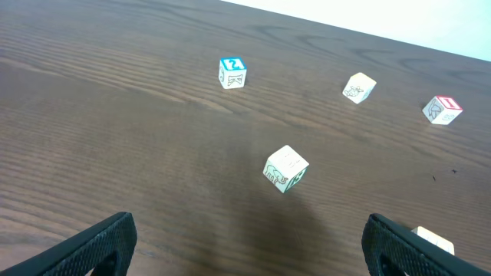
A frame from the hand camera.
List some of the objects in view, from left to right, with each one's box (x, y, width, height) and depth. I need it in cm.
white toy block: [219, 57, 28, 32], 32.4 cm
white toy block: [263, 145, 46, 48], 23.4 cm
white toy block: [343, 73, 34, 31], 35.5 cm
white toy block: [422, 96, 41, 29], 35.2 cm

